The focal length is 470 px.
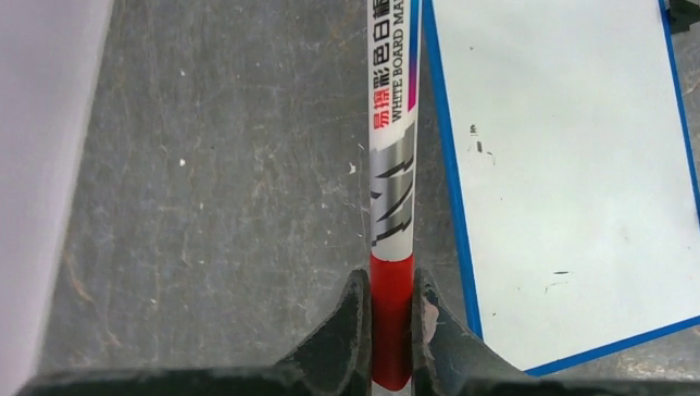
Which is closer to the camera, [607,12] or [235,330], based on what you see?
[607,12]

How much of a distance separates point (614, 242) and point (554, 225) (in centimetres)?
5.0

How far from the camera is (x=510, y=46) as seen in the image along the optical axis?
27.5cm

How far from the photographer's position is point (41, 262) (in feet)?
2.001

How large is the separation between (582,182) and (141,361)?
49.9 centimetres

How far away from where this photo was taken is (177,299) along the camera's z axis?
20.82 inches

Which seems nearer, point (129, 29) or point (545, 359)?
point (545, 359)

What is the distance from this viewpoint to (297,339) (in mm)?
466

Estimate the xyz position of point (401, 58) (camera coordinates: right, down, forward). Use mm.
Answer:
(10, -27, 92)

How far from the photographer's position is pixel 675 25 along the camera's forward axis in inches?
13.02

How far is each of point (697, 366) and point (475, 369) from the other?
1.199 feet

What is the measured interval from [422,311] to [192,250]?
461 millimetres

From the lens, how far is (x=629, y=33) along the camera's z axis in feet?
1.035

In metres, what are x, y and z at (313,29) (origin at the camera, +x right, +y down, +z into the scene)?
(-0.034, -0.166, 0.479)

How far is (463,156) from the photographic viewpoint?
0.251 m

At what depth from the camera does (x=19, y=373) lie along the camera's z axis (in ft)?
2.034

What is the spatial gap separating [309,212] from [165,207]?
0.178 meters

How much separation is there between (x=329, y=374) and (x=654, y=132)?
33.0 cm

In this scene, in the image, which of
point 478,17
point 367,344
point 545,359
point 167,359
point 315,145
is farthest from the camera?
point 167,359

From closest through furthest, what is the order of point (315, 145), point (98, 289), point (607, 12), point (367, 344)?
point (367, 344), point (607, 12), point (315, 145), point (98, 289)

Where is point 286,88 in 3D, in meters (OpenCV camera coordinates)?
(-0.062, -0.110, 0.488)

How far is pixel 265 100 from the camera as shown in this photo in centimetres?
49.7

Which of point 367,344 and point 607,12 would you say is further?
point 607,12
